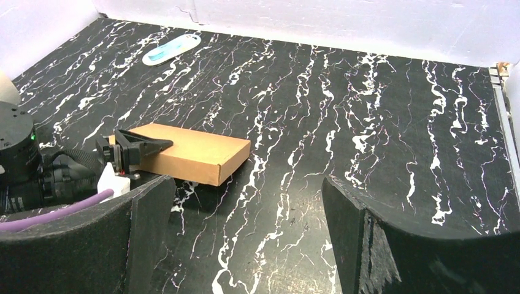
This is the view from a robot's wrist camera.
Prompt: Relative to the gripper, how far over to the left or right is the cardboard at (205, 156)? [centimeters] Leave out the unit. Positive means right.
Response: -7

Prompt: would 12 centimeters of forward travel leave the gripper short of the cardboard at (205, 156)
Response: yes

